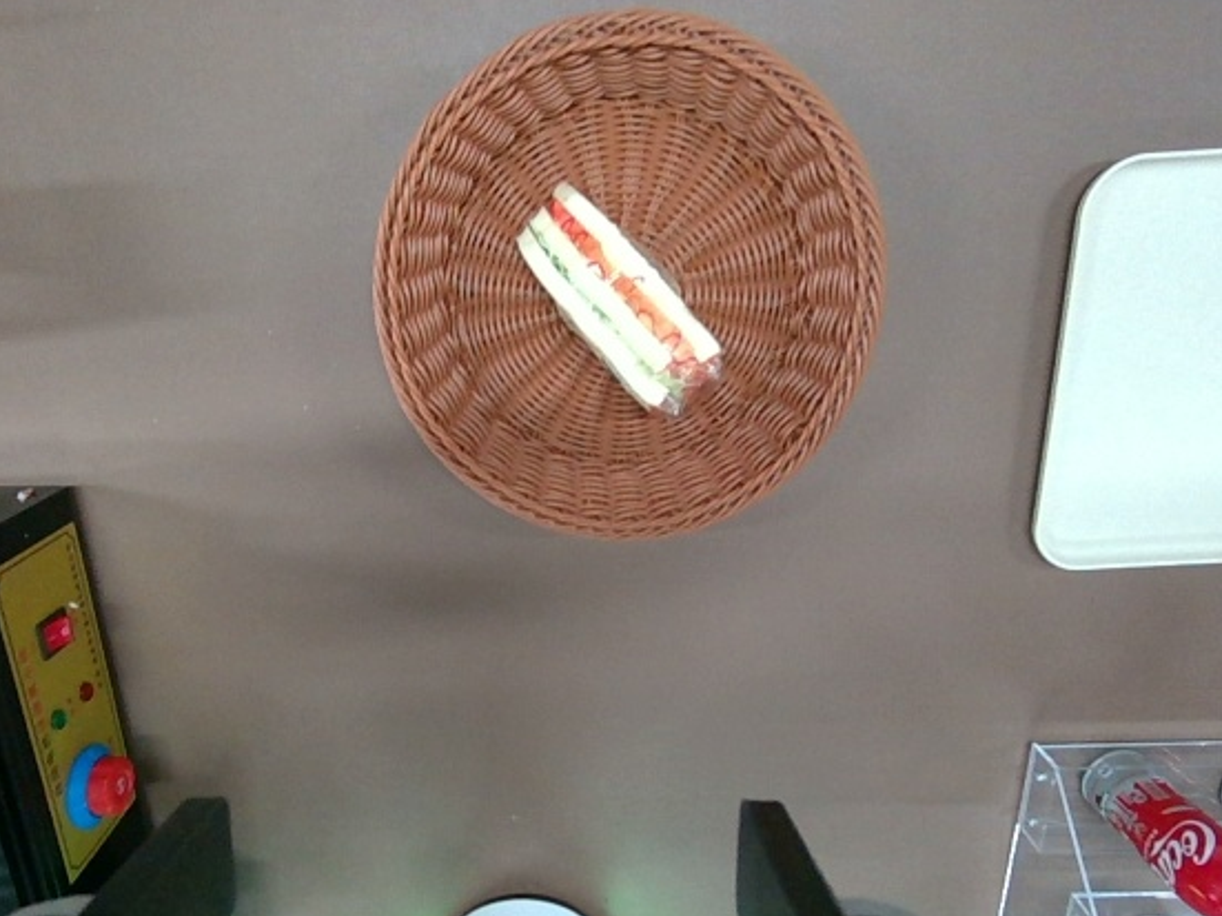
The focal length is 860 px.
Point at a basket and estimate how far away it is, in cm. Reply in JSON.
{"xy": [783, 282], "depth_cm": 53.0}
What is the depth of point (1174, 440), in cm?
57.0
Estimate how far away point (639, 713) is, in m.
0.652
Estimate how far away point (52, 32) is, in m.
0.503
